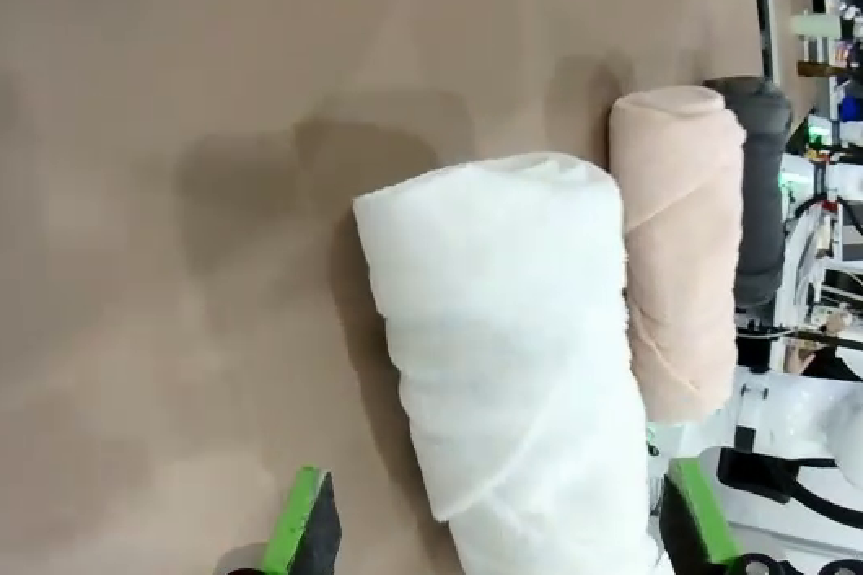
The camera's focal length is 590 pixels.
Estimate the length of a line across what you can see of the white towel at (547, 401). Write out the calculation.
Physical span ≈ 7.7 cm
Endpoints: (412, 433), (634, 382)
Span in the image = sqrt((634 - 412)^2 + (433 - 382)^2) = 228 px
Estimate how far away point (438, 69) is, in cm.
20.7
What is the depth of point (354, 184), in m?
0.183
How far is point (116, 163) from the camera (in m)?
0.120
